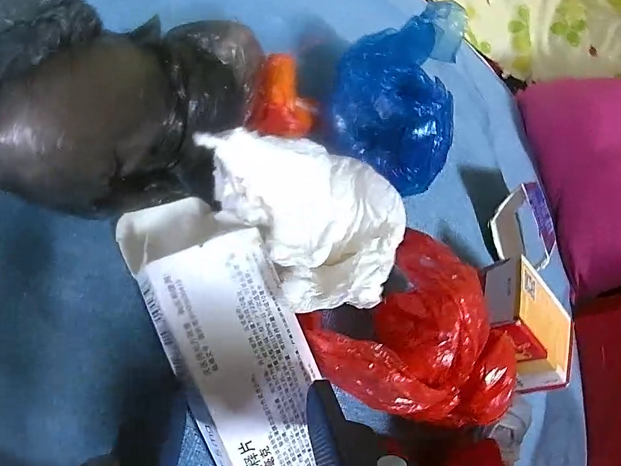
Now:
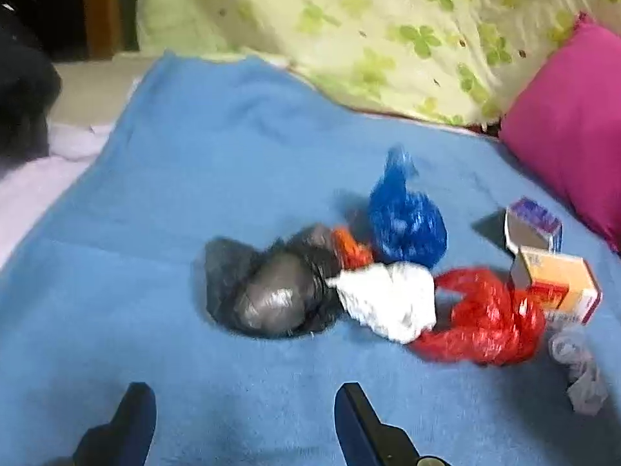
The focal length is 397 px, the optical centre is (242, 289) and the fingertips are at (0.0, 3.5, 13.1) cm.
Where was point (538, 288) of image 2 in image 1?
[515, 332]
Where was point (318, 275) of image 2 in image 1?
[182, 114]
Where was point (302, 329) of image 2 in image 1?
[108, 205]
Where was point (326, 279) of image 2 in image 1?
[197, 128]
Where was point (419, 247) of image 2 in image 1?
[398, 162]
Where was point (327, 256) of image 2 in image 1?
[223, 88]
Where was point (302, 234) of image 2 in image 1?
[200, 27]
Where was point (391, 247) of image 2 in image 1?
[351, 131]
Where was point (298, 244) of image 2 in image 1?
[179, 42]
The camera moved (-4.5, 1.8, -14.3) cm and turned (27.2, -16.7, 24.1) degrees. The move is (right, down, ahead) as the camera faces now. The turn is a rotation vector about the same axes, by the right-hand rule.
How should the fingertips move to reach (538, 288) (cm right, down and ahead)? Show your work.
In image 1: (515, 332)
Lens distortion: too large to triangulate
Estimated depth ≈ 25.0 cm
Right of the camera ≈ 23.6 cm
Down from the camera ≈ 0.0 cm
Offset = (right, down, depth) − fingertips = (23.6, 0.0, 25.0) − (0.0, 3.5, 13.1) = (23.6, -3.5, 11.9) cm
If I closed now, would that point be between the fingertips? no
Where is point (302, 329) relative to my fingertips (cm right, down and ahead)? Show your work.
In image 1: (108, 205)
Lens distortion: small
With the camera's turn undone = (108, 205) rotated by (-27.2, 16.7, -24.1) degrees = (242, 430)
Parallax in y = 430 − 329 = 101 px
Pixels from centre = 430 − 289 = 141 px
Depth = (focal length × move down − pixels from centre × move ahead) / parallax = (397 × 1.8 − 141 × (-14.3)) / 101 = (714.6 − (-2016.3)) / 101 = 2730.9 / 101 = 27.0 cm
Right of the camera = (x − centre x) × depth / focal length = (302 − 242) × 27.0 / 397 = 4.1 cm
Down from the camera = (y − centre y) × depth / focal length = (329 − 289) × 27.0 / 397 = 2.7 cm
Offset = (right, down, depth) − fingertips = (4.1, 2.7, 27.0) − (0.0, 3.5, 13.1) = (4.1, -0.8, 13.9) cm
If I closed now, would that point be between the fingertips? no
